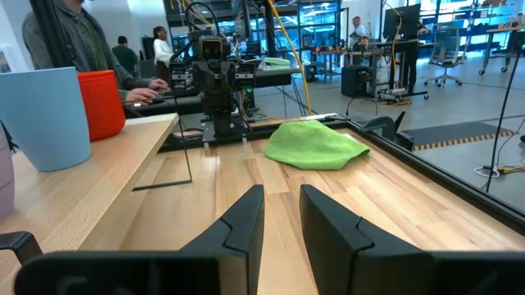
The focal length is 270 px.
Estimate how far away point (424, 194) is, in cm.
44.4
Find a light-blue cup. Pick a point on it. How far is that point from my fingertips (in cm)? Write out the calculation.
Where the fingertips would meet: pixel (286, 194), depth ≈ 10.9 cm
Light-blue cup: pixel (43, 113), depth ≈ 25.6 cm
Ahead = object depth - fingertip depth = 25.6 - 10.9 = 14.7 cm
Right of the fingertips ≈ -22.3 cm
Down from the fingertips ≈ -5.3 cm
Distance = √(ahead² + right² + down²) = √(14.7² + (-22.3)² + (-5.3)²) = 27.2 cm
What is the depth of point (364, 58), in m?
4.442
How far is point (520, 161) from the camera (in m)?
2.171
